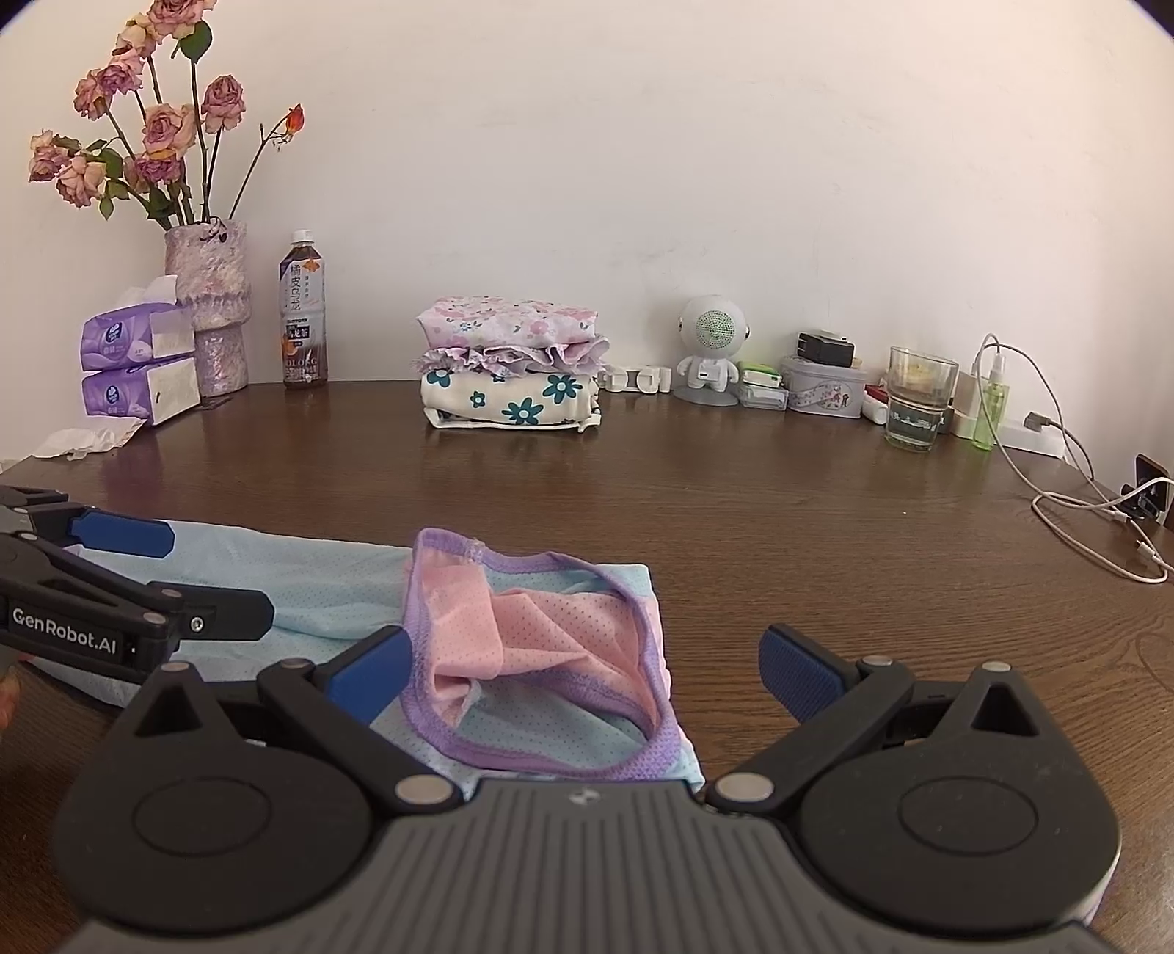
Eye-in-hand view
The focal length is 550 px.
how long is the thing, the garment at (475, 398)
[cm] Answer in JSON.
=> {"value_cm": 16.3}
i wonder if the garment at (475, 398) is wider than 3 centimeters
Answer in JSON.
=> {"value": true}
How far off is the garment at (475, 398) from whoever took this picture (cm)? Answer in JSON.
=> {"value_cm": 49.4}
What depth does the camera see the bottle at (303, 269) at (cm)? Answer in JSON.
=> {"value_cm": 58.8}
